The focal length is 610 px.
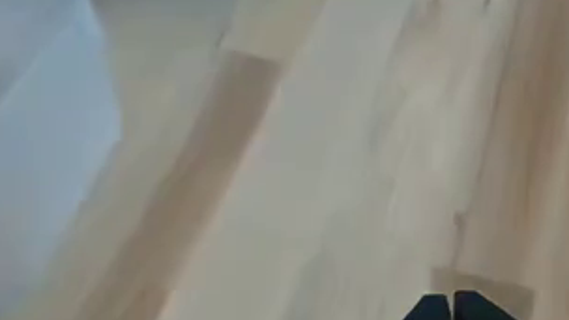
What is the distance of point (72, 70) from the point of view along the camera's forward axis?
9.33 inches

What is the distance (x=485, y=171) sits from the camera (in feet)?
0.812

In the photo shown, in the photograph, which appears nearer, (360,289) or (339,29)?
(360,289)

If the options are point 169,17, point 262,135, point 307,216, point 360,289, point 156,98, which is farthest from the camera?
point 169,17

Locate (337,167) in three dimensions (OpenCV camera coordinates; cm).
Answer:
(2.3, 0.3, 25.8)

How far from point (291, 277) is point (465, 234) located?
7.0 centimetres

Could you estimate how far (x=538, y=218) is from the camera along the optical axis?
9.11 inches

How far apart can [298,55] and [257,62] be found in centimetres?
2.0

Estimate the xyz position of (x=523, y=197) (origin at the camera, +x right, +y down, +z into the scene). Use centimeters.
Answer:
(9.8, 1.5, 23.8)

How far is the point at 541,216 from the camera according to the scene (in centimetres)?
23.1

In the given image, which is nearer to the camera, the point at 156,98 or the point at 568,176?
the point at 568,176

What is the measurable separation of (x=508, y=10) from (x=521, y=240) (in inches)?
5.35

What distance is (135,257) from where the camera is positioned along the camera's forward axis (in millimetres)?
244

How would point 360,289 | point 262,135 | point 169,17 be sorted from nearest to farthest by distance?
point 360,289 < point 262,135 < point 169,17

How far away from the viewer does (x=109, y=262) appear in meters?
0.243

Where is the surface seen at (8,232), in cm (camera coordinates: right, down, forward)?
(-9.4, 2.6, 22.7)

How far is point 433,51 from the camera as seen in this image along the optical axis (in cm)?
29.2

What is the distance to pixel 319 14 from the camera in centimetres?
31.6

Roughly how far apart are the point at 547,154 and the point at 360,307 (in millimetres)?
107

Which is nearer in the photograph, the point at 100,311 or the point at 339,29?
the point at 100,311

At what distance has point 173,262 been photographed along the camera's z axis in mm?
240

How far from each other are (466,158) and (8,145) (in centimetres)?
17.0

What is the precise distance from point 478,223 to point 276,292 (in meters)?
0.084
